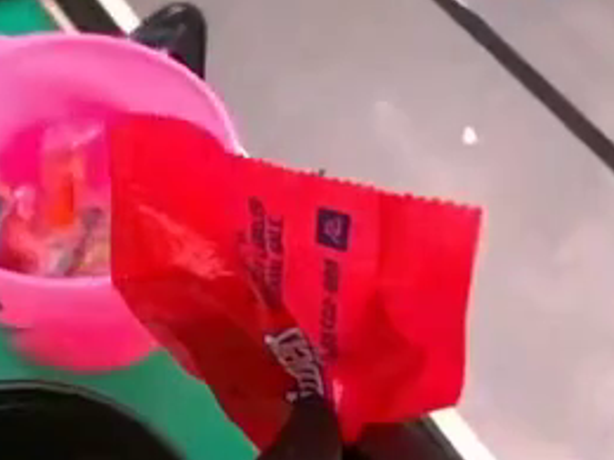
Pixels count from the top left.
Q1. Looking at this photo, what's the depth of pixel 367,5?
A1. 81 in

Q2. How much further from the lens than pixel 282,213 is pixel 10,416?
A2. 7 in

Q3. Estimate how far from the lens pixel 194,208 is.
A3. 4 in

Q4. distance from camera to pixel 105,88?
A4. 16 in

